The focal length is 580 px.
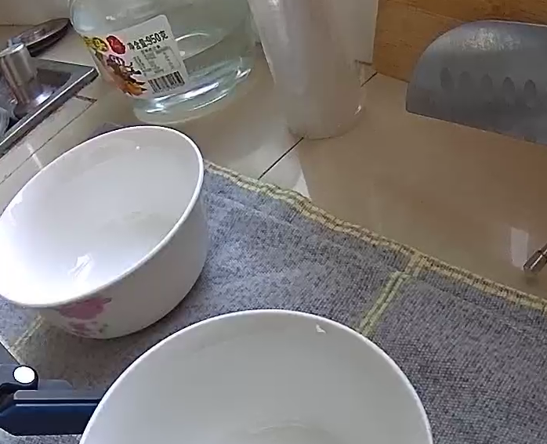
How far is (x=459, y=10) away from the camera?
0.222 meters

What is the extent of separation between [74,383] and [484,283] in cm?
18.8

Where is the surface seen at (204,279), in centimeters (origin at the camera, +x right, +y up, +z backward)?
(-3.3, -2.7, -27.7)

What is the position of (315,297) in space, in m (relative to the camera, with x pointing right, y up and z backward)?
(0.018, -0.032, -0.249)

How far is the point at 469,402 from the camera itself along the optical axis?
0.642 ft

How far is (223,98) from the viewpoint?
0.394 metres

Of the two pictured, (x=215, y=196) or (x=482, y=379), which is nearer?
(x=482, y=379)

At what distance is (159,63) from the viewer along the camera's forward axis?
1.172ft

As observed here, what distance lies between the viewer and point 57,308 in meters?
0.221

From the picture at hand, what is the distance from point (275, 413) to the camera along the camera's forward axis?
16.6cm

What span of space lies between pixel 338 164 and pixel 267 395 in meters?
0.174

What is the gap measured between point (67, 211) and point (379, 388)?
0.208m

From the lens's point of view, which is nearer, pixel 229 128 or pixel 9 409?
pixel 9 409

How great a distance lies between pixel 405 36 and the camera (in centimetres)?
24.7

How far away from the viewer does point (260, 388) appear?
166 mm

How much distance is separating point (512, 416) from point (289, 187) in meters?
0.170

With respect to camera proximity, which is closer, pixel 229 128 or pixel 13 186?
pixel 229 128

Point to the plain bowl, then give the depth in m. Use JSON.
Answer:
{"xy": [280, 419], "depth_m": 0.165}
